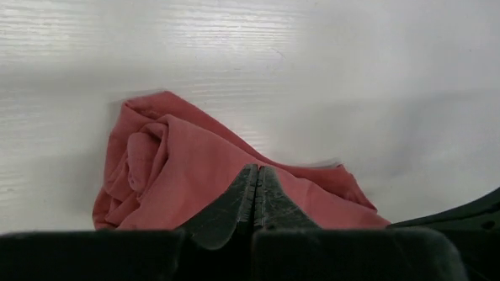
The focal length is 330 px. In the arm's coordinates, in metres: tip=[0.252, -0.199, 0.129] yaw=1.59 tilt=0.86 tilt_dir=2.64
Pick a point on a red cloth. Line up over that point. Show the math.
Red cloth: at (172, 159)
Spot straight below the gripper: (199, 139)
Error right in the image: about -0.020 m
Error up in the image: about -0.011 m
Image right, in the arm's axes = (cos(yaw), sin(yaw)) = (cos(1.59), sin(1.59)) = (-0.019, 1.000)
Image up, in the arm's axes = (-sin(yaw), cos(yaw)) = (-1.000, -0.019)
Move = error right * image right + error up * image up = -0.020 * (-0.019, 1.000) + (-0.011) * (-1.000, -0.019) = (0.011, -0.020) m
Goal = tip + move = (0.252, -0.199) + (0.011, -0.020) = (0.263, -0.219) m
Length of the move = sqrt(0.011^2 + (-0.020)^2) = 0.023 m
Lined up to begin with (within 0.02 m)? 0.023 >= 0.02, so no
